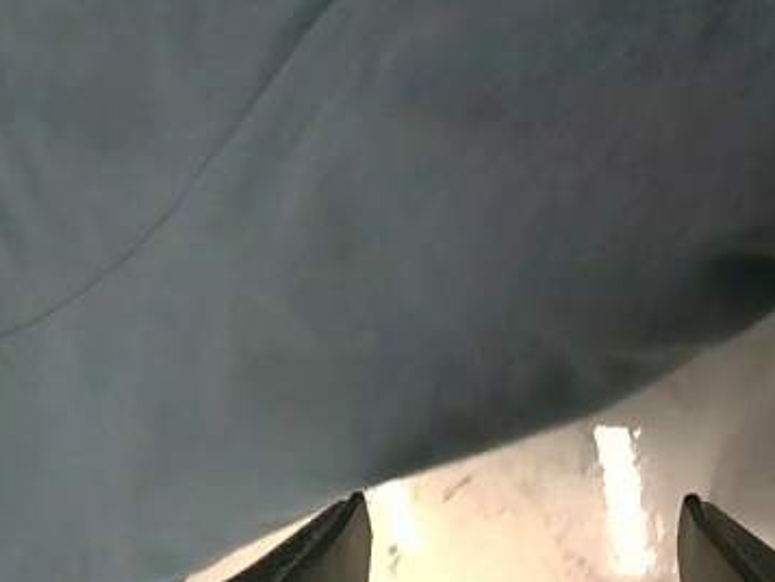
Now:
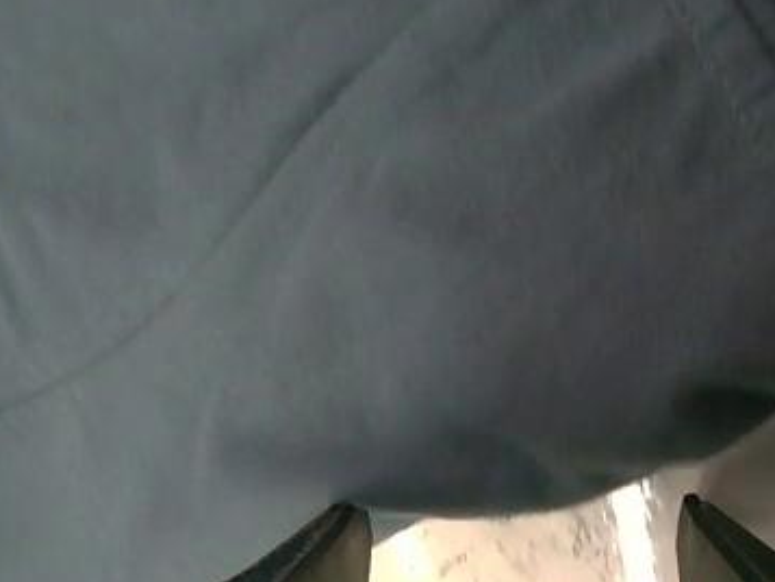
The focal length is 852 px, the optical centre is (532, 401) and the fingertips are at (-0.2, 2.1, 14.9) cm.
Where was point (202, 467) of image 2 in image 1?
[205, 388]
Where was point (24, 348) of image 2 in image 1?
[19, 273]
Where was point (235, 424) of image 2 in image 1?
[239, 340]
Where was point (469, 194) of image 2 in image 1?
[482, 78]
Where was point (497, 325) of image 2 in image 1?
[514, 209]
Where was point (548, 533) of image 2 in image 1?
[555, 452]
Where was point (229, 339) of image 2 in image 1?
[231, 249]
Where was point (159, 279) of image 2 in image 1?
[157, 190]
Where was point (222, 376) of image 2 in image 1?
[224, 289]
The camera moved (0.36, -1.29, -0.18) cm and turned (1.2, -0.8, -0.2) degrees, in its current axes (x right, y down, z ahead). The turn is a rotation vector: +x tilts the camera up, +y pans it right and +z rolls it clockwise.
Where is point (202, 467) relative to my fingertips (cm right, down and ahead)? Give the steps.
Same point in image 1: (205, 388)
Lens distortion: small
Corrected for the turn = (205, 388) rotated by (-1.2, 0.8, 0.2) degrees = (219, 405)
Parallax in y = 405 - 467 = -62 px
Pixels from centre = 405 - 401 = 4 px
Depth = (focal length * move down - pixels from centre * move ahead) / parallax = (852 * (-1.29) - 4 * (-0.18)) / (-62) = (-1099.08 - (-0.72)) / (-62) = -1098.36 / (-62) = 17.7 cm
Right of the camera = (x - centre x) * depth / focal length = (202 - 532) * 17.7 / 852 = -6.9 cm
Down from the camera = (y - centre y) * depth / focal length = (467 - 401) * 17.7 / 852 = 1.4 cm
From the fingertips = (right, down, depth) - fingertips = (-6.9, 1.4, 17.7) - (-0.2, 2.1, 14.9) = (-6.7, -0.7, 2.8) cm
Between the fingers? no
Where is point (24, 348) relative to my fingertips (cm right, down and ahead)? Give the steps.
Same point in image 1: (19, 273)
Lens distortion: small
Corrected for the turn = (19, 273) rotated by (-1.2, 0.8, 0.2) degrees = (37, 290)
Parallax in y = 290 - 348 = -58 px
Pixels from centre = 290 - 401 = -111 px
Depth = (focal length * move down - pixels from centre * move ahead) / parallax = (852 * (-1.29) - (-111) * (-0.18)) / (-58) = (-1099.08 - 19.98) / (-58) = -1119.06 / (-58) = 19.3 cm
Right of the camera = (x - centre x) * depth / focal length = (24 - 532) * 19.3 / 852 = -11.5 cm
Down from the camera = (y - centre y) * depth / focal length = (348 - 401) * 19.3 / 852 = -1.2 cm
From the fingertips = (right, down, depth) - fingertips = (-11.5, -1.2, 19.3) - (-0.2, 2.1, 14.9) = (-11.3, -3.3, 4.4) cm
Between the fingers? no
